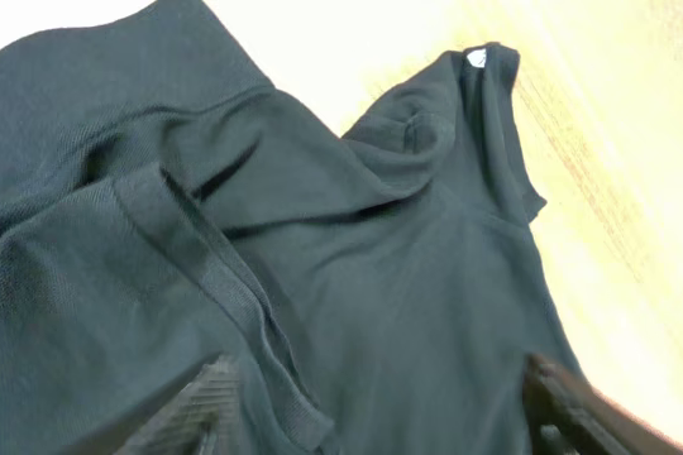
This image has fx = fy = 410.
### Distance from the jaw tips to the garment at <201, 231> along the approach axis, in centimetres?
7.5 cm

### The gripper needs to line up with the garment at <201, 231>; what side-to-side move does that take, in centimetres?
7.1 cm left

